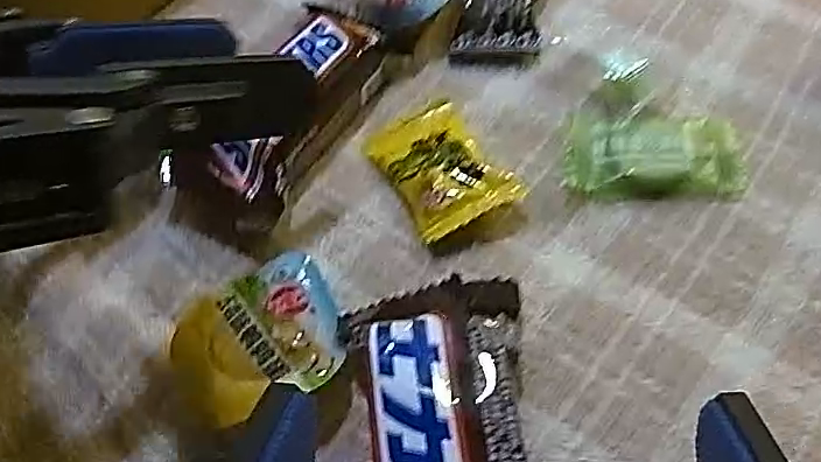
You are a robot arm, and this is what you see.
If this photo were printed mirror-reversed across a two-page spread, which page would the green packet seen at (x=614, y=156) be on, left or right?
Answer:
left
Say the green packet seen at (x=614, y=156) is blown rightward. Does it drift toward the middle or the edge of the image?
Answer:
the edge
